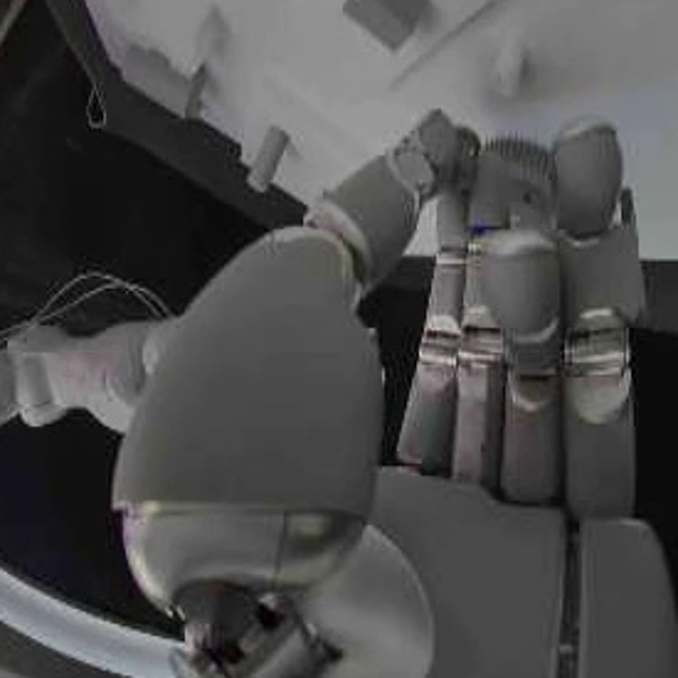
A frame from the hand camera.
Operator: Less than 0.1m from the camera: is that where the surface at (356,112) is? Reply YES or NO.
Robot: NO.
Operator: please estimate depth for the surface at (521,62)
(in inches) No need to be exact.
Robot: It's roughly 3in from the lens.
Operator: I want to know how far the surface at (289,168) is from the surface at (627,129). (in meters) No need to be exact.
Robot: That's roughly 0.24m.
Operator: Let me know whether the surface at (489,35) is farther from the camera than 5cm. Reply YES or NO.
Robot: YES.
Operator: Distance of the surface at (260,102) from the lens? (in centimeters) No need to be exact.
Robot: About 19cm.
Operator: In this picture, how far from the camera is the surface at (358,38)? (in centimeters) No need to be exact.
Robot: That's 11cm.
